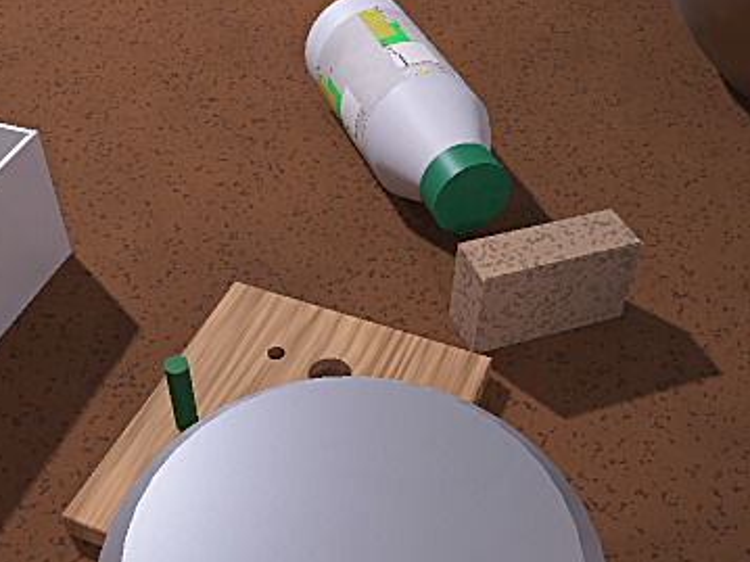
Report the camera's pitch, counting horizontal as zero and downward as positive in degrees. 42°
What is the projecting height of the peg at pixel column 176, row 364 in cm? 2.7 cm
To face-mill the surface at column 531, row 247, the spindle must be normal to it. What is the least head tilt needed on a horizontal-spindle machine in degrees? 90°
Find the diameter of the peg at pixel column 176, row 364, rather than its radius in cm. 0.7 cm
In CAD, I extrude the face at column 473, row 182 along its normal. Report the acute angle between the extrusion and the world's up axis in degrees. 90°
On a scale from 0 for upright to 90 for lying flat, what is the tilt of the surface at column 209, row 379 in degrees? 90°
